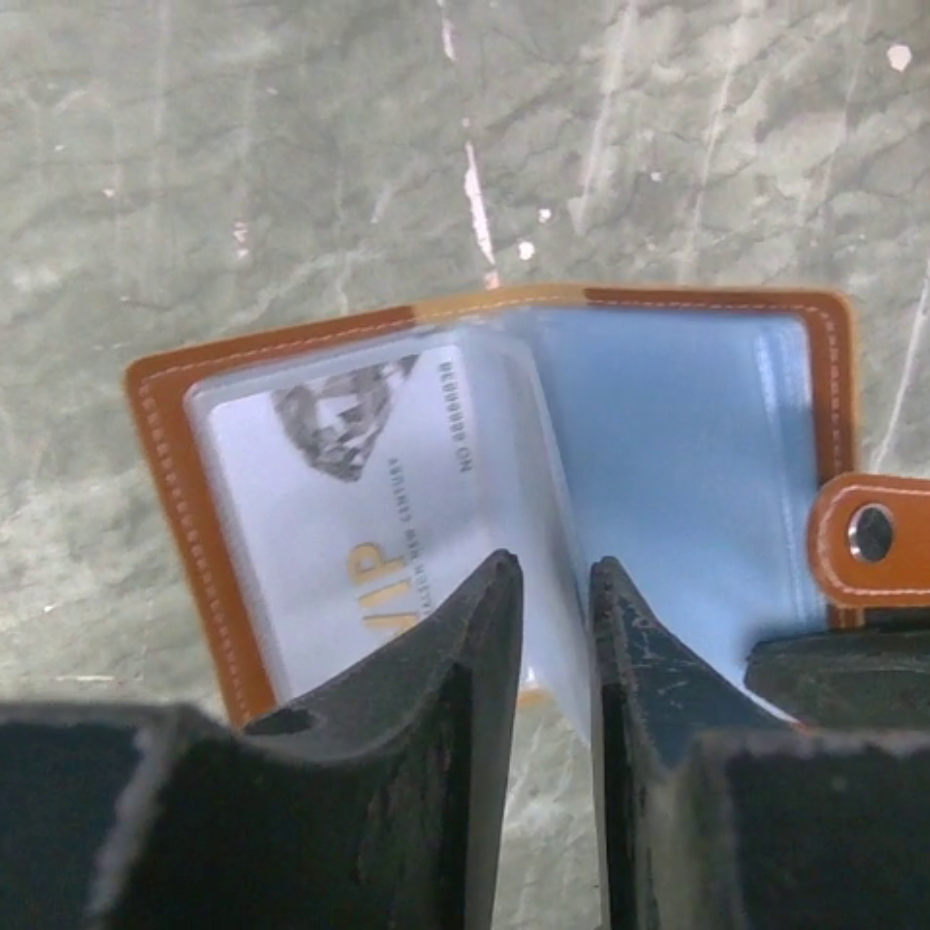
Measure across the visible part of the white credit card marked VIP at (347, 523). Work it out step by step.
Real size ≈ 5.2 cm
Opposite edges: (236, 543), (478, 500)
Apparent size = sqrt((478 - 236)^2 + (543 - 500)^2) = 246 px
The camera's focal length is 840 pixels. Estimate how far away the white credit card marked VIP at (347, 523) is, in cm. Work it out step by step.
Distance from the camera = focal length * real size / apparent size = 840 * 5.2 / 246 = 17.8 cm
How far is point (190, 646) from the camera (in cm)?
17.9
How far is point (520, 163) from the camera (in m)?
0.18
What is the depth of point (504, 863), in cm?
22.7
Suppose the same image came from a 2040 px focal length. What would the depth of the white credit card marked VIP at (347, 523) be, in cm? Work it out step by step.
Distance from the camera = focal length * real size / apparent size = 2040 * 5.2 / 246 = 43.1 cm
